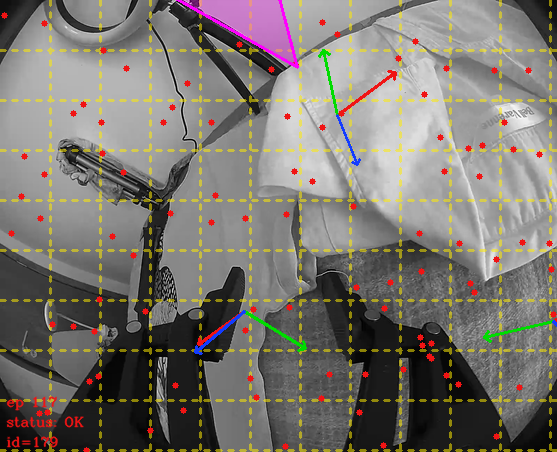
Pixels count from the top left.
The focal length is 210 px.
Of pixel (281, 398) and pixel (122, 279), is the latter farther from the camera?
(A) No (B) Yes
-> B
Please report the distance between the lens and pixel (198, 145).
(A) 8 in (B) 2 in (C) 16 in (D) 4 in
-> C
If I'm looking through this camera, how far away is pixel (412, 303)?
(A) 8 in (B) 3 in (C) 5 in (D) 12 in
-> B
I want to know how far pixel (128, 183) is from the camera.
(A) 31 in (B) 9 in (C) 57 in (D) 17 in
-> D
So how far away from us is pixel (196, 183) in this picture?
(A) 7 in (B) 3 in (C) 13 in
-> C
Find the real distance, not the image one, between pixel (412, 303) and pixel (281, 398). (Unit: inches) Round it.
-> 4 in.
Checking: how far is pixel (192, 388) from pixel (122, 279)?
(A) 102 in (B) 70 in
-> B
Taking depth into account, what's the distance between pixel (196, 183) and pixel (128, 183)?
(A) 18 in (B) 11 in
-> B
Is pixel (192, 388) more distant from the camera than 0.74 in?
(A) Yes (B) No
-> A
